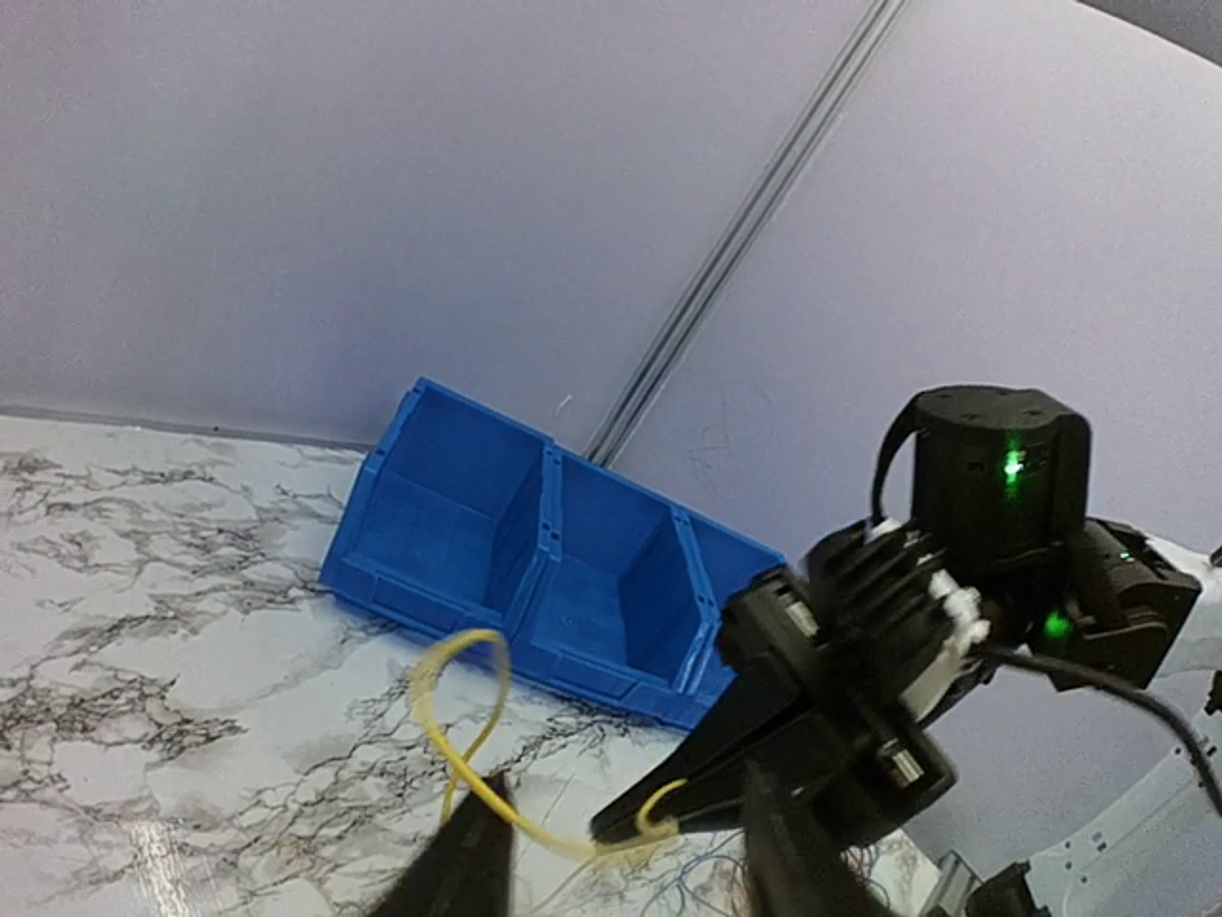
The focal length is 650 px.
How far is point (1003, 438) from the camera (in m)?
0.199
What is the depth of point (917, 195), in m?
0.684
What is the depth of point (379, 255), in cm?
56.6
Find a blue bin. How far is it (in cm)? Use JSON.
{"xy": [447, 539], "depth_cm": 60.8}
